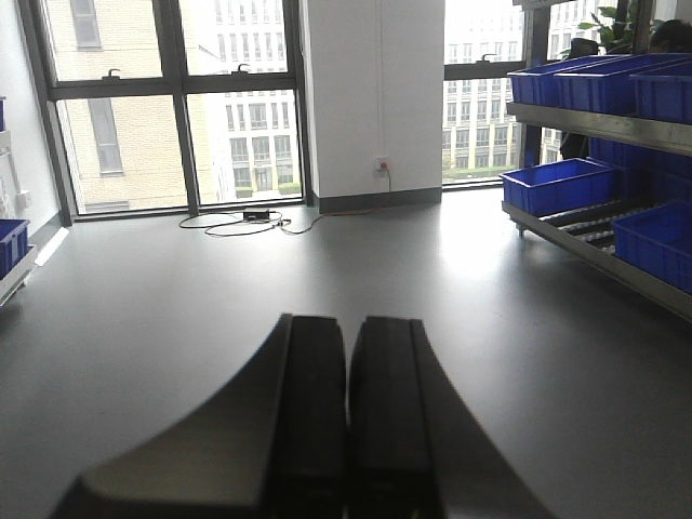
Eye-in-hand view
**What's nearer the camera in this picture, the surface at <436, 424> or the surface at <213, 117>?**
the surface at <436, 424>

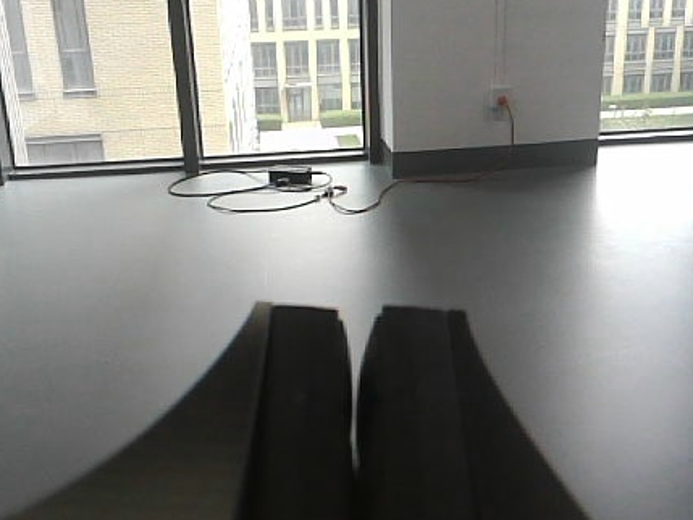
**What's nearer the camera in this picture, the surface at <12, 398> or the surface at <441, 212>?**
the surface at <12, 398>

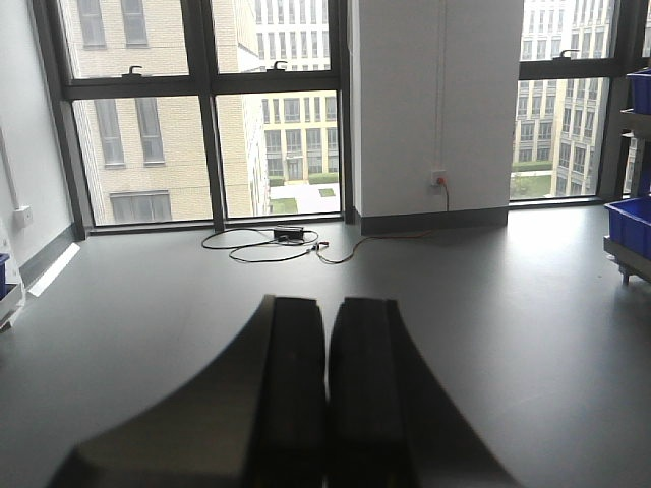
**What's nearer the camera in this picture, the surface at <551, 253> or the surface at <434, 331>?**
the surface at <434, 331>

